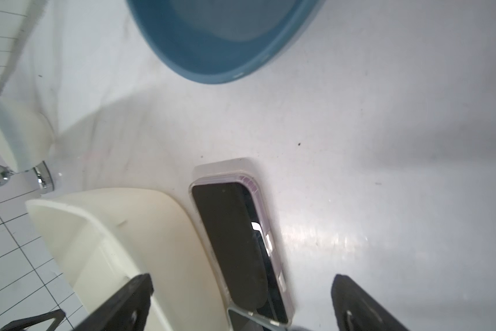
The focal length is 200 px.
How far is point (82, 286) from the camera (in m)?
0.39
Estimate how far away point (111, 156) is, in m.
0.27
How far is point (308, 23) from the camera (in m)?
0.10
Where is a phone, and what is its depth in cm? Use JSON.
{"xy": [226, 195], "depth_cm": 16.9}
